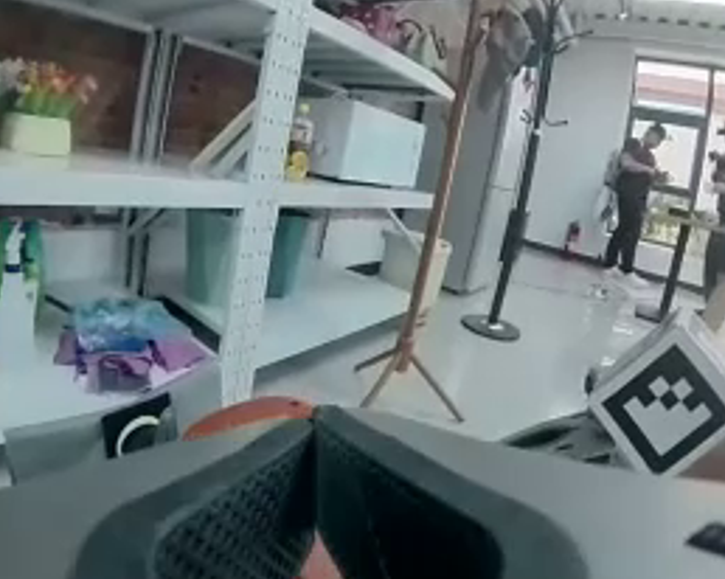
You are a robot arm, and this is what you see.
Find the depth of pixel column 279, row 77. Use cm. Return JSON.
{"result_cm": 82.1}
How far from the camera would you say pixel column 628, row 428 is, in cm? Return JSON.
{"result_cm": 21.3}
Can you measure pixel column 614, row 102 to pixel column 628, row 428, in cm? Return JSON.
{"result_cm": 534.3}
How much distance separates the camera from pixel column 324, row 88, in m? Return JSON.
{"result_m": 1.745}
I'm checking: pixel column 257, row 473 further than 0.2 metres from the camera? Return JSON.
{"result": false}
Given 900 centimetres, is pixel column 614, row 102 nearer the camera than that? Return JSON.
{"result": true}
